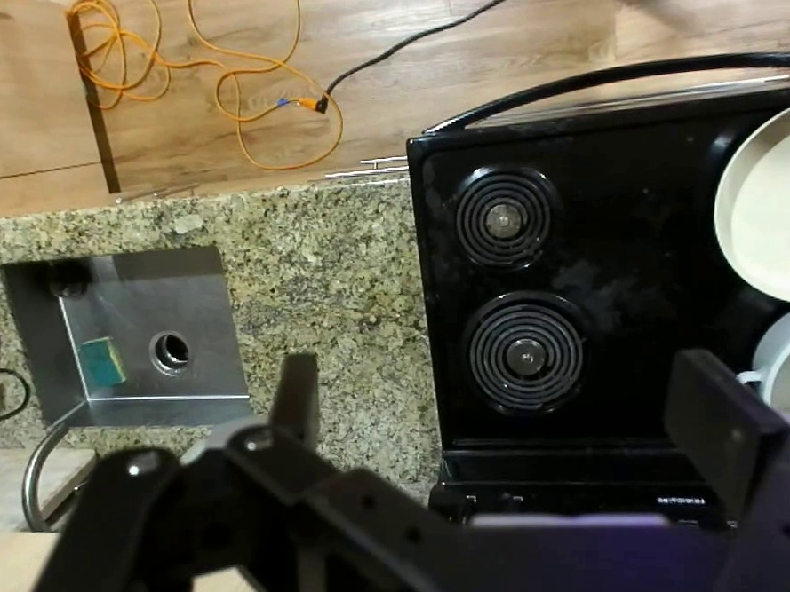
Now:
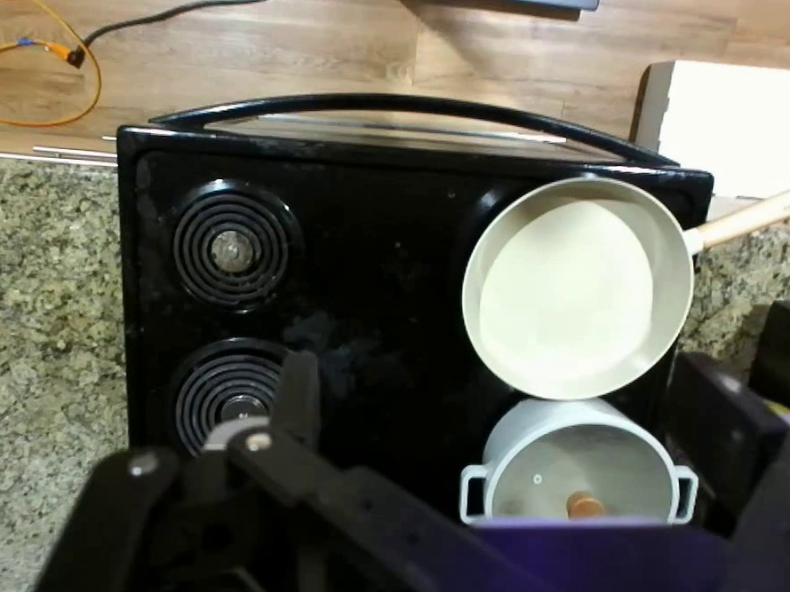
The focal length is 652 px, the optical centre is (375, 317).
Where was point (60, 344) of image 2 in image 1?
[372, 319]
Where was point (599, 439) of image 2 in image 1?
out of view
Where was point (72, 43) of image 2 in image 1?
[317, 94]
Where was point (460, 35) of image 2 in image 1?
[657, 3]
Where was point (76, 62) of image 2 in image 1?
[322, 109]
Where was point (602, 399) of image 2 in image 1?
out of view
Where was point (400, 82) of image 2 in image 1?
[603, 61]
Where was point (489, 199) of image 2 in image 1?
[727, 135]
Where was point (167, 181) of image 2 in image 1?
[446, 174]
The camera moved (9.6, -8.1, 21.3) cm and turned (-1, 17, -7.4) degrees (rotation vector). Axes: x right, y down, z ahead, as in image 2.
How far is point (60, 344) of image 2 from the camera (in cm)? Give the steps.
Same point in image 1: (372, 319)
Lens distortion: small
Without the rotation = (372, 319) rotated by (1, -17, 7.4) degrees = (173, 294)
Parallax in x = 173 - 60 = 113 px
Pixels from centre = 173 - 375 = -202 px
Depth = (focal length * move right - pixels from centre * move ahead) / parallax = (652 * 9.6 - (-202) * 21.3) / 113 = (6259.2 - (-4302.6)) / 113 = 10561.8 / 113 = 93.5 cm
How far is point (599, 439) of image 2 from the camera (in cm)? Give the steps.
Same point in image 1: out of view, so can't triangulate
Depth: about 85.3 cm
